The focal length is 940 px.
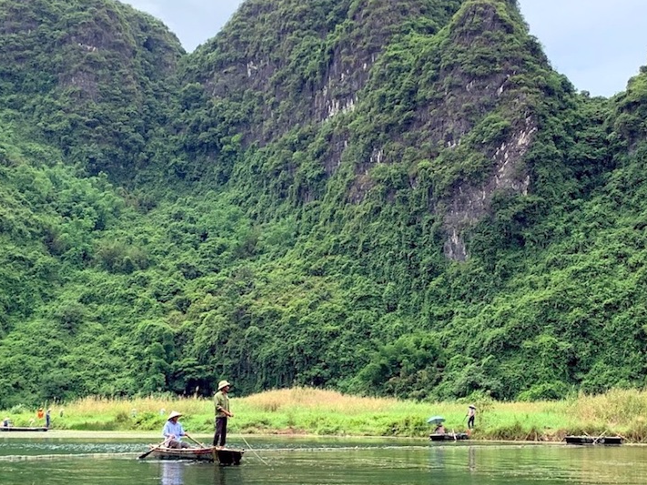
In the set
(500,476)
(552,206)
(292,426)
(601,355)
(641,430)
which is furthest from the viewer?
(552,206)

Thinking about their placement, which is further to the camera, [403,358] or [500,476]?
[403,358]

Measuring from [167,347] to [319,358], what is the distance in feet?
44.0

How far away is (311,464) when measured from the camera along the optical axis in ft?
65.6

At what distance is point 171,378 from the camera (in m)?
72.4

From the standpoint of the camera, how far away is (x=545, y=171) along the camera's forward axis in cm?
7261

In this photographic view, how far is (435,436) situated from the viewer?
104ft

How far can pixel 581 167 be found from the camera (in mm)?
74451

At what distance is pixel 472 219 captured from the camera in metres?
73.3

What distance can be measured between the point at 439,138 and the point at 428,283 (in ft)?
43.4

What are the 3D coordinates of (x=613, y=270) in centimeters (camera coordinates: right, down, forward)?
(1920, 188, 6282)

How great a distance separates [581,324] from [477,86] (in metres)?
26.2

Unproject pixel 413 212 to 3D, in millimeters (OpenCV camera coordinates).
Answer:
(7381, -2447, 77613)

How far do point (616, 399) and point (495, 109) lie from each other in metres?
46.6

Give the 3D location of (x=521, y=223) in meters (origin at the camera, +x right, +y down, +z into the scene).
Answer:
(15.05, -1.43, 72.01)

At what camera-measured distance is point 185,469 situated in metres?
18.5

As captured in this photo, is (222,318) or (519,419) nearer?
(519,419)

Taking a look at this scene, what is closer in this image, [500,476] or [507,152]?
[500,476]

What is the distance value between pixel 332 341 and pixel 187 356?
12.0 meters

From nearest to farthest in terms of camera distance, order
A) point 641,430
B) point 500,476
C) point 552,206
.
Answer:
point 500,476 < point 641,430 < point 552,206

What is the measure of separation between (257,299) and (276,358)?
8.18 meters

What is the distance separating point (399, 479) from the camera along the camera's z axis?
52.1 ft

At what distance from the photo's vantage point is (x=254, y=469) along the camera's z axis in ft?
60.5
